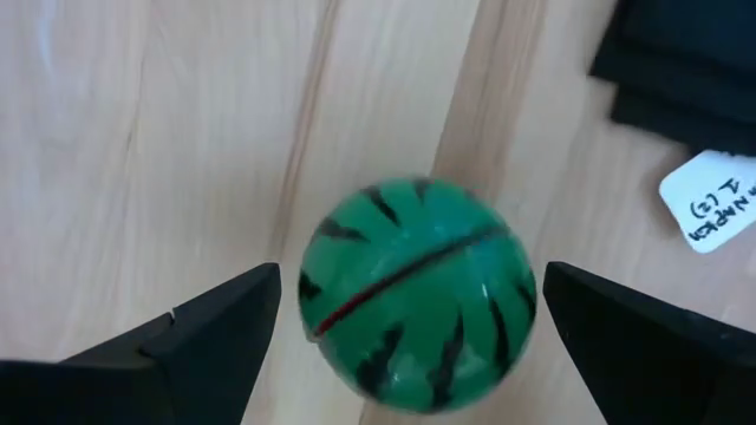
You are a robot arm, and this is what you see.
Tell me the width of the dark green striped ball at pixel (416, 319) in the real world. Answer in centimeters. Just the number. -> 5.6
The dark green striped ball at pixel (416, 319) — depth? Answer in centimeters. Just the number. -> 8.0
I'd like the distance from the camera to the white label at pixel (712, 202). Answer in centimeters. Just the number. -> 14.1
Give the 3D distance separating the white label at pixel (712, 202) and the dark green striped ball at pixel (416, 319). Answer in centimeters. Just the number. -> 13.4
